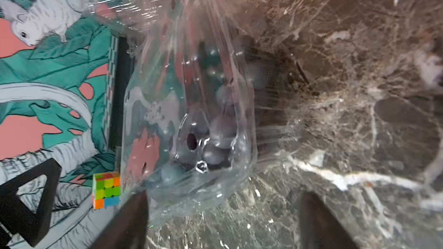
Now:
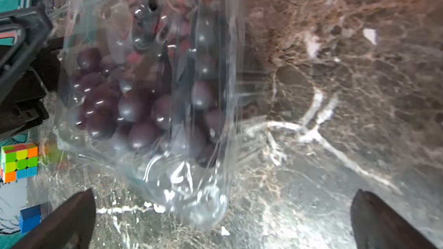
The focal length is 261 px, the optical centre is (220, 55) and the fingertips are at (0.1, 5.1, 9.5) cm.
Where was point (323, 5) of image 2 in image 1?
[442, 13]
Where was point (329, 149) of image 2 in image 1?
out of view
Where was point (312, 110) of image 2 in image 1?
[439, 163]
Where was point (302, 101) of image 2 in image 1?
[421, 149]
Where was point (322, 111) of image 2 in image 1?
out of view
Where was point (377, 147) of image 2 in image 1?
out of view
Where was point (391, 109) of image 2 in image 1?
out of view
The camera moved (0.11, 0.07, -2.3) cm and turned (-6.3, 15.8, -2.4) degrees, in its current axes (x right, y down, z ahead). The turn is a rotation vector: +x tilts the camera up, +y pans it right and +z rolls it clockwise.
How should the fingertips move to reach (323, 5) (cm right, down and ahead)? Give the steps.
Same point in image 1: (442, 13)
Lens distortion: small
With the camera's turn undone = (442, 13) rotated by (6.3, -15.8, 2.4) degrees = (344, -1)
Disparity in x = 344 − 323 = 21 px
Pixels from centre = 344 − 220 = 124 px
Depth = (focal length × move right − pixels from centre × move ahead) / disparity = (261 × 0.11 − 124 × (-2.3)) / 21 = (28.71 − (-285.2)) / 21 = 313.91 / 21 = 14.9 cm
Right of the camera ≈ 6.0 cm
Down from the camera ≈ -2.7 cm
From the fingertips = (right, down, depth) − fingertips = (6.0, -2.7, 14.9) − (0.1, 5.1, 9.5) = (5.9, -7.8, 5.4) cm
Between the fingers? no
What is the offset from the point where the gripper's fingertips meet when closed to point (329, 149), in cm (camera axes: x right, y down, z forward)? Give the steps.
Same point in image 1: out of view, so can't triangulate
Depth by eye ≈ 14.6 cm
Right of the camera ≈ 6.2 cm
Down from the camera ≈ 4.9 cm
From the fingertips = (right, down, depth) − fingertips = (6.2, 4.9, 14.6) − (0.1, 5.1, 9.5) = (6.1, -0.2, 5.1) cm
Between the fingers? no
